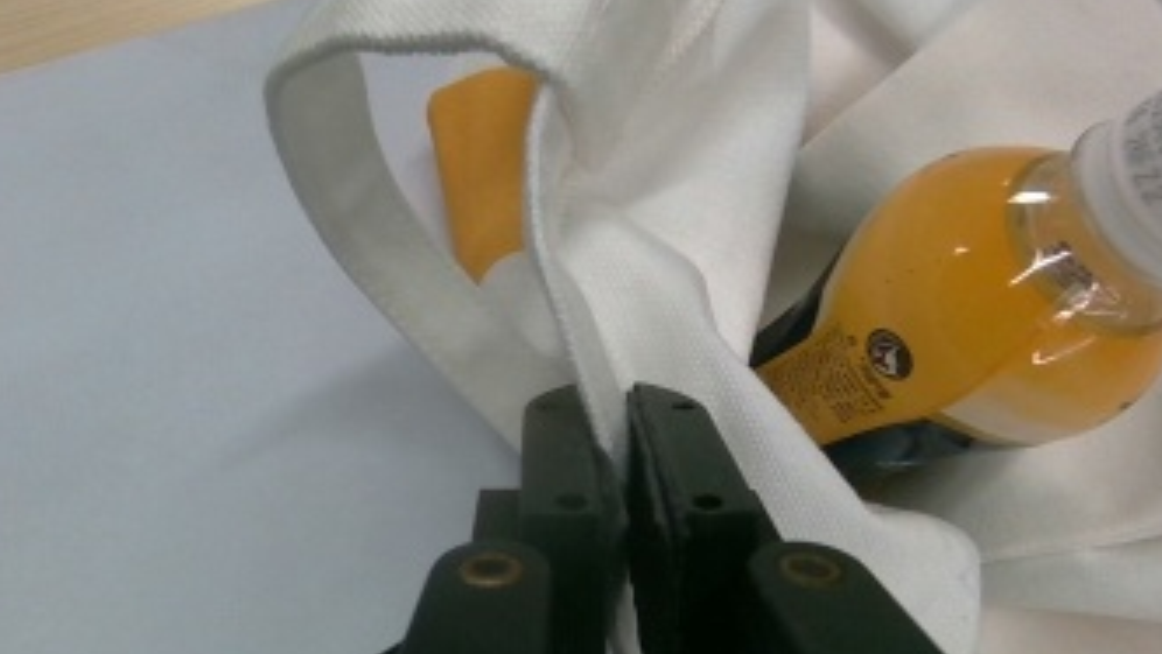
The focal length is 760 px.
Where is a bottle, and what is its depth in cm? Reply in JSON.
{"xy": [981, 330], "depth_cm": 13.3}
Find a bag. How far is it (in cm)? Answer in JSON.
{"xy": [1111, 568], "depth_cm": 17.9}
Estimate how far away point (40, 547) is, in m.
0.207
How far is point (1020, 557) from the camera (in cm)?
19.0
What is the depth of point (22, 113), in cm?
24.5
